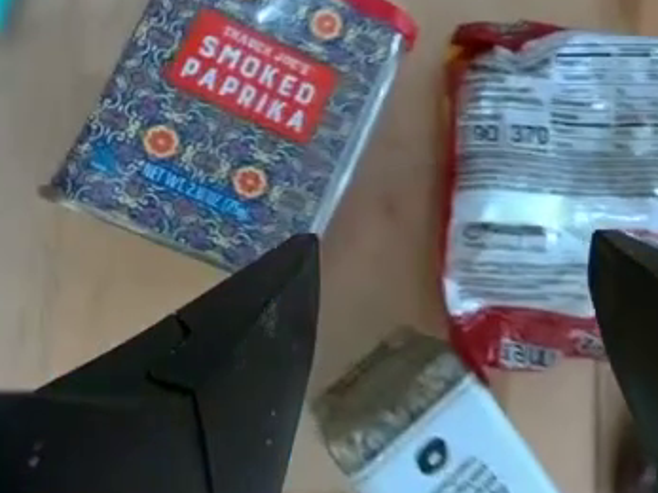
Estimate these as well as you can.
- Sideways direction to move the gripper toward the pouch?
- Right.
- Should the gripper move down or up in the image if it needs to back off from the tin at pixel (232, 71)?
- Down.
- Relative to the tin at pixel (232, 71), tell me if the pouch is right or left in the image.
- Right.
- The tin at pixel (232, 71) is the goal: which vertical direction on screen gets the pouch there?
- Up.
